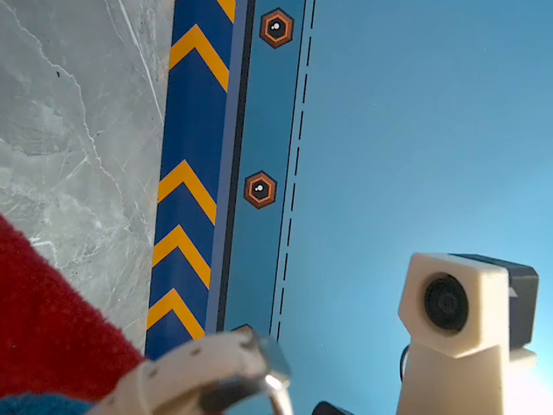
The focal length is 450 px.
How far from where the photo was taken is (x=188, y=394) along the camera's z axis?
0.077 m

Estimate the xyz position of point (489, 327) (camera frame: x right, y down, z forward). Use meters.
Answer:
(0.074, 0.039, 0.156)

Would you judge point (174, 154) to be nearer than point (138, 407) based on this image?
No

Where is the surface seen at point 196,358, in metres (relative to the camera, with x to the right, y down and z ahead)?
(-0.013, 0.024, 0.077)

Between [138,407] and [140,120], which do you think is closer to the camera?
[138,407]

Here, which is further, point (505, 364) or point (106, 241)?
point (106, 241)

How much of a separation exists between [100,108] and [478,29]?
0.452 m

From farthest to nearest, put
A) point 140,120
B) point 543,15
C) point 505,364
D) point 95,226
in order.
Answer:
1. point 543,15
2. point 140,120
3. point 95,226
4. point 505,364

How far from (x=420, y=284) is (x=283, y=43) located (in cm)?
46.1

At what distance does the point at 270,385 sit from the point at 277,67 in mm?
538

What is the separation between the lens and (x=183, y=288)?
625mm

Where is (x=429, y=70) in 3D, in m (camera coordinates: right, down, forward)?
(0.194, -0.163, 0.556)

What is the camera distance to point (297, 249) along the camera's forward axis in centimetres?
60.2

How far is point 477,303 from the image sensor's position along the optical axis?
0.508 ft

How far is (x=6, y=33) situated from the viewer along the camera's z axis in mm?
248

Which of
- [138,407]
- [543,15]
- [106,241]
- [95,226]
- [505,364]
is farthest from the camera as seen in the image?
[543,15]

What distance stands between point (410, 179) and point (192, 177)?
288 millimetres

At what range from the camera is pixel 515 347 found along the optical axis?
0.170m

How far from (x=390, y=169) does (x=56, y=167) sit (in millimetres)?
399

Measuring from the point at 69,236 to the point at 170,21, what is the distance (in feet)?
0.839

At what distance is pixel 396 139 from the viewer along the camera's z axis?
57.1cm

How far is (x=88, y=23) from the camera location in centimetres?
32.5

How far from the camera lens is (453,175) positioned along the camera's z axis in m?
0.568
